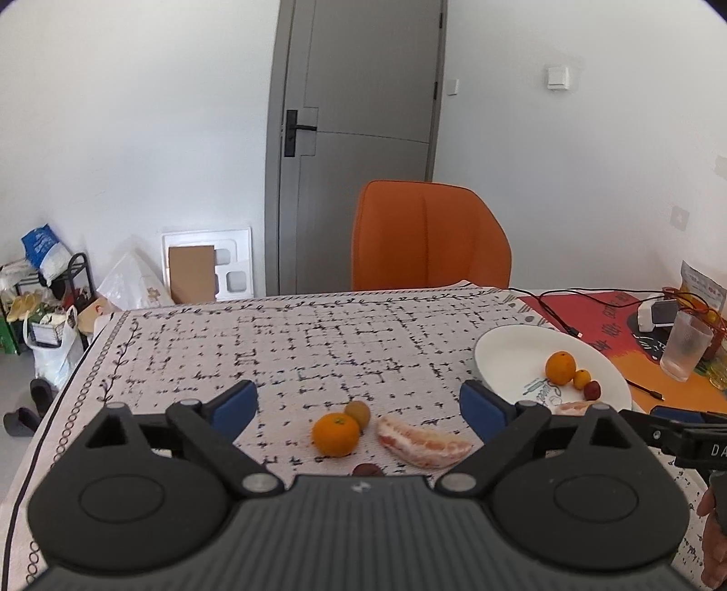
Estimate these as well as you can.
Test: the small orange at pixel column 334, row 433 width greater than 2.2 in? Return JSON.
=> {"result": false}
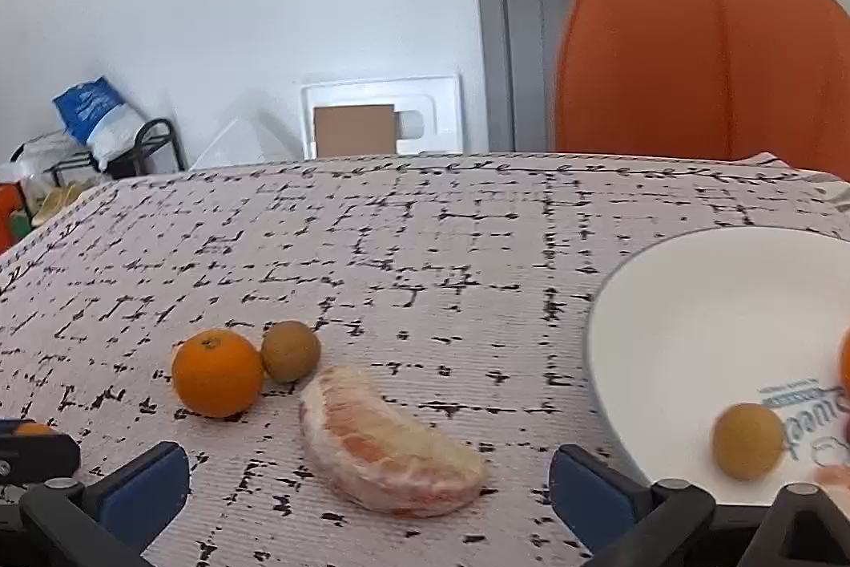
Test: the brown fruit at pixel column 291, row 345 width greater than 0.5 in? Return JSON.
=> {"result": true}
